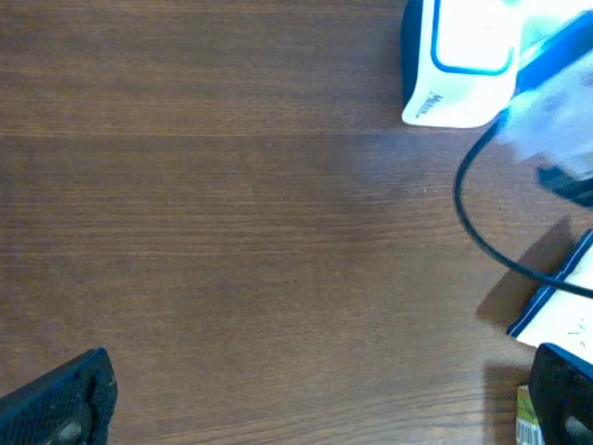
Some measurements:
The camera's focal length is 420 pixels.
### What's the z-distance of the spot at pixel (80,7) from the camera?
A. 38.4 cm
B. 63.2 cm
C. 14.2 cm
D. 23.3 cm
A

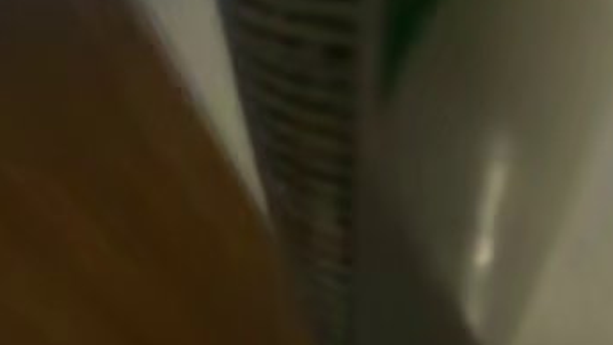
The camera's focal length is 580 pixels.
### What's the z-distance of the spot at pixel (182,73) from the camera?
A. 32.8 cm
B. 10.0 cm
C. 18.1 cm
A

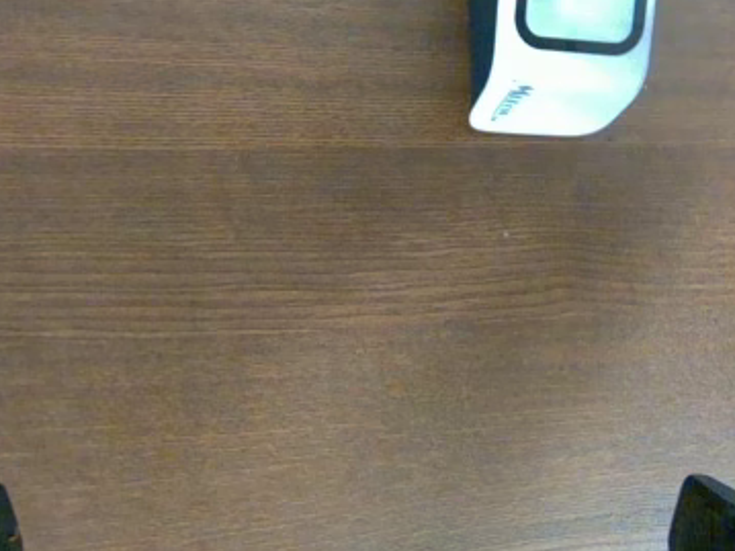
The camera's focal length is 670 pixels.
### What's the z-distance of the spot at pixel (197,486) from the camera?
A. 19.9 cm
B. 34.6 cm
B

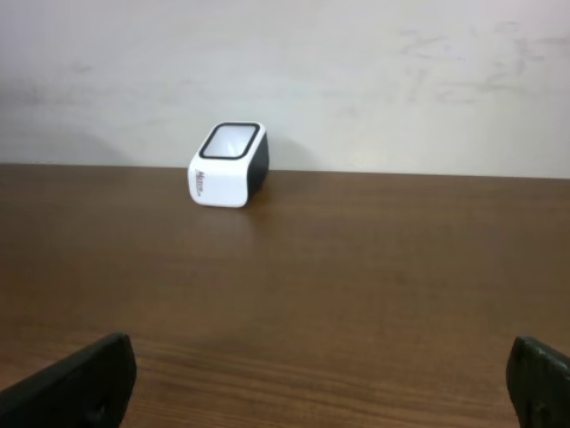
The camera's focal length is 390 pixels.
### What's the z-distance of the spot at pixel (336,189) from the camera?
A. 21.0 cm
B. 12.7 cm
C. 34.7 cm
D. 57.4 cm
D

